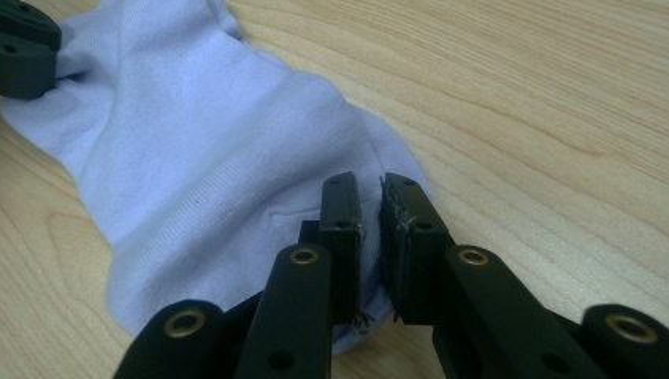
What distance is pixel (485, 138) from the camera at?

0.123 m

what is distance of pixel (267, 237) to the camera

0.093 m

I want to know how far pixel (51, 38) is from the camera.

0.123 m

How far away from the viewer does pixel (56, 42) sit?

0.122 m

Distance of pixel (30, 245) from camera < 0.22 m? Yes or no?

Yes

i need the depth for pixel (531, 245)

0.108 m

